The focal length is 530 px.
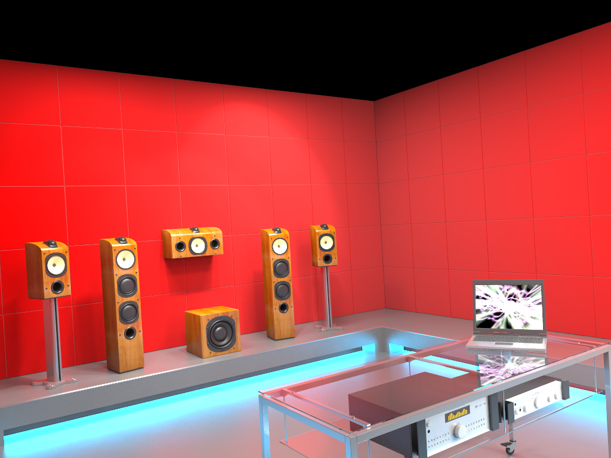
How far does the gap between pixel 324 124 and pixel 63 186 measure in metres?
2.83

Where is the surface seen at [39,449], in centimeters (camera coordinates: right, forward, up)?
(-167, 331, -138)

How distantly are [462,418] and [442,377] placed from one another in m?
0.18

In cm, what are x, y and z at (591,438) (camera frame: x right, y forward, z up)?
(163, 302, -119)

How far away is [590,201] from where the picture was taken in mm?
4312

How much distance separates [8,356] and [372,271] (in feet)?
12.5

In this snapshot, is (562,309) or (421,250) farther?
(421,250)

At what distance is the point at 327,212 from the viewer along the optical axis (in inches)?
234

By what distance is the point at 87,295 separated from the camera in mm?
4470

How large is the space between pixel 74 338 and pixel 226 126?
239 centimetres

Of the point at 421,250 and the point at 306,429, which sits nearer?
the point at 306,429

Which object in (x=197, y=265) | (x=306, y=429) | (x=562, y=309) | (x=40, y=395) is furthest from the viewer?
(x=197, y=265)

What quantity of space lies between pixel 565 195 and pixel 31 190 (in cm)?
441

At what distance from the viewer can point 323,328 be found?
5.26 meters

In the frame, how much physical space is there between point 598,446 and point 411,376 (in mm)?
1568

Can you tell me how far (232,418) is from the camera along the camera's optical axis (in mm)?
3667

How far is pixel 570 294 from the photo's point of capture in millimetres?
4488

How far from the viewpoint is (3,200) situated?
13.6 ft

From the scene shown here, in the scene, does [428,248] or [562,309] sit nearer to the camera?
[562,309]

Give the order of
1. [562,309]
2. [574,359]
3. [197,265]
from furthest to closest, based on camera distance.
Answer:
[197,265] → [562,309] → [574,359]

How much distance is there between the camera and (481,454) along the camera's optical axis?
289cm

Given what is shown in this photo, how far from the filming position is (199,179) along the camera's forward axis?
5.07 meters

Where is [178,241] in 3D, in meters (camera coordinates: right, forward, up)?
(-1.13, 4.69, -0.11)
